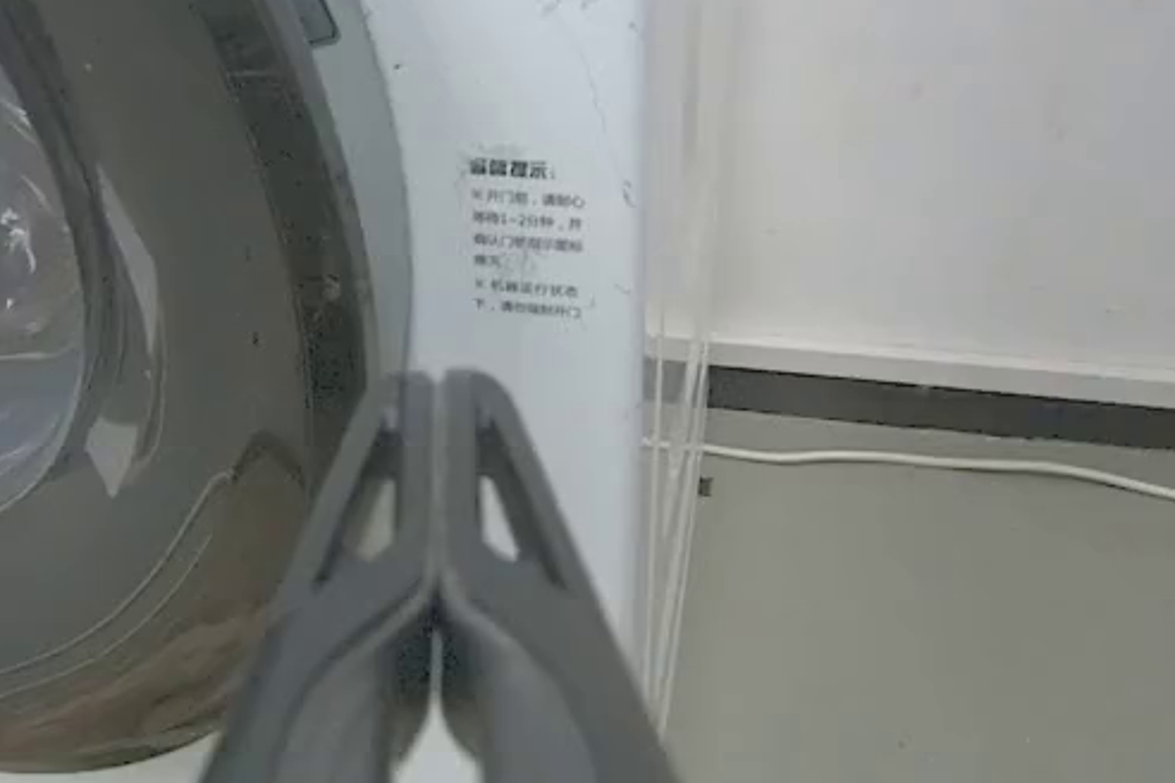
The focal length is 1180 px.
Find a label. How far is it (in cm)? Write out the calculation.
Pixel: (528, 211)
Edges: (471, 236), (588, 236)
Apparent size = 588 - 471 = 117 px
Physical size ≈ 3.0 cm
Depth = focal length × physical size / apparent size = 1180 × 3.0 / 117 = 30.3 cm
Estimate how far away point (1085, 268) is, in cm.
82.2
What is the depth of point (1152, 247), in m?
0.800
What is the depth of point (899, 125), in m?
0.804
